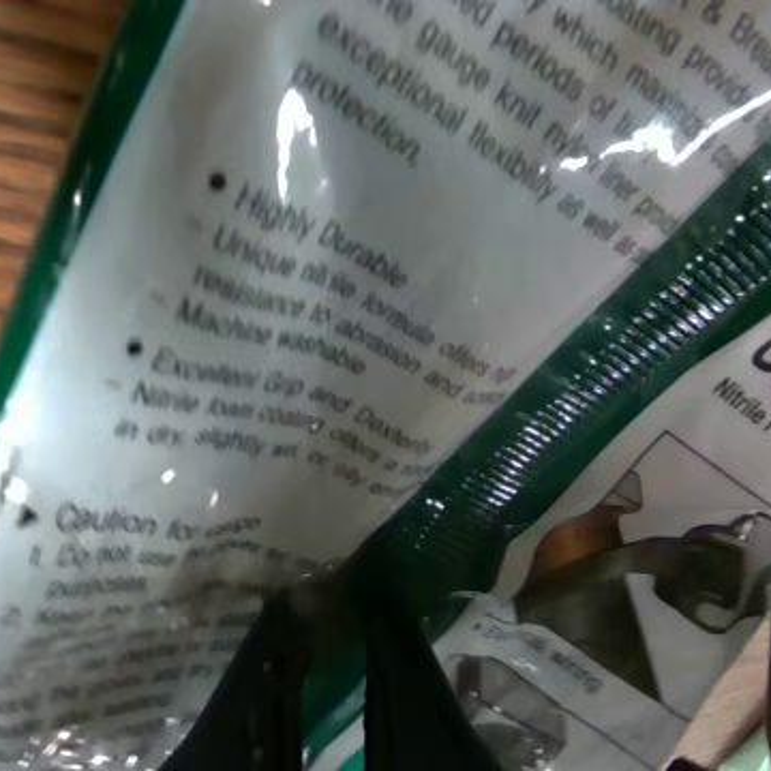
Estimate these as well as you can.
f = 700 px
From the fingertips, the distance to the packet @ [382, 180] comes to 0.060 m.
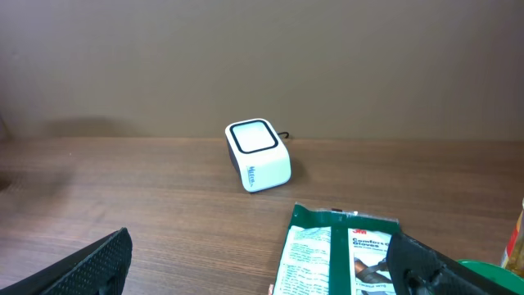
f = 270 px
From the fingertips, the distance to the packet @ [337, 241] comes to 0.240 m.
